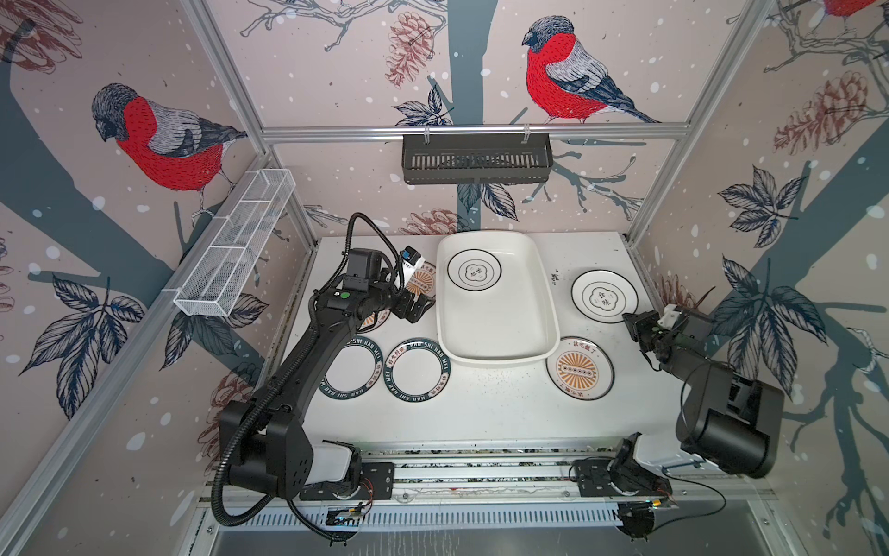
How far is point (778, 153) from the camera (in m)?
0.68
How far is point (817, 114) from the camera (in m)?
0.60
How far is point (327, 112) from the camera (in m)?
0.93
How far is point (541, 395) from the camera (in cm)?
87.5
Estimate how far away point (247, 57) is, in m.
0.81
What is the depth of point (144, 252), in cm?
62.7
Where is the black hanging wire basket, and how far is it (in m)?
(426, 159), 0.956 m
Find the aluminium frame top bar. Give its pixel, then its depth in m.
(639, 130), 0.940 m
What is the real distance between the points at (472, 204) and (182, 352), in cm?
88.5
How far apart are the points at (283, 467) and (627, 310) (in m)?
0.87
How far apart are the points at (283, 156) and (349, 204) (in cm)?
24.4
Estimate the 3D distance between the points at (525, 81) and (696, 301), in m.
0.77
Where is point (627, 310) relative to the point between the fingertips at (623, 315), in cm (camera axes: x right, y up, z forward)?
1.3, 1.2, 0.7
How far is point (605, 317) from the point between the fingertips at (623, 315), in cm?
5.0
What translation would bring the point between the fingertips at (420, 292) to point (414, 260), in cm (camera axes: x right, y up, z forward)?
-0.2, 7.6, -11.5
